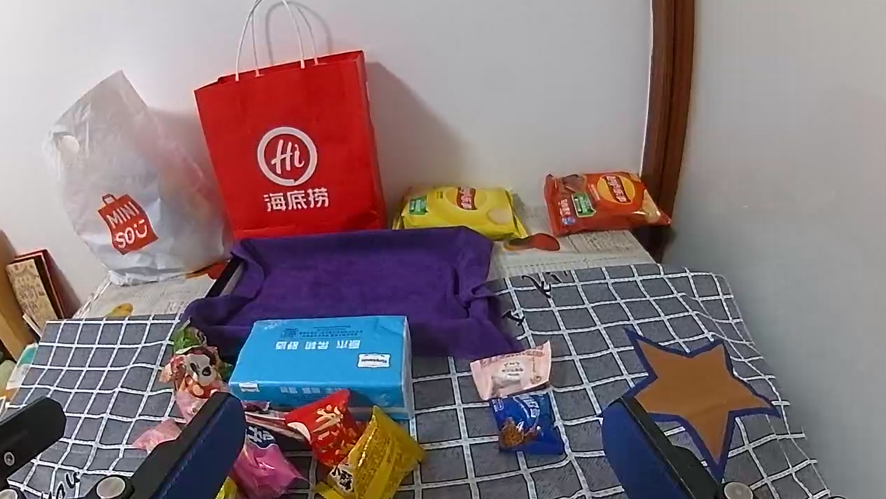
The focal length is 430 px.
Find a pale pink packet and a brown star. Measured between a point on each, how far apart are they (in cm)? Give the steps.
Pale pink packet: pixel (502, 375), depth: about 37.5 cm
Brown star: pixel (696, 387), depth: about 34.8 cm
Offset in the image plane: about 19.5 cm
Depth offset = 37.5 - 34.8 = 2.7 cm
Straight-line distance = sqrt(offset in the image plane^2 + depth offset^2) = sqrt(19.5^2 + 2.7^2) = 19.7 cm
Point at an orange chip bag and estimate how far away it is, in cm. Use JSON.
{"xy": [599, 201], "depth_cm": 62.7}
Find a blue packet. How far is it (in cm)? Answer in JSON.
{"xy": [525, 416], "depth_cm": 34.3}
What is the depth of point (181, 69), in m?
0.548
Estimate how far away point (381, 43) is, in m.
0.562
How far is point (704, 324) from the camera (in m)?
0.429
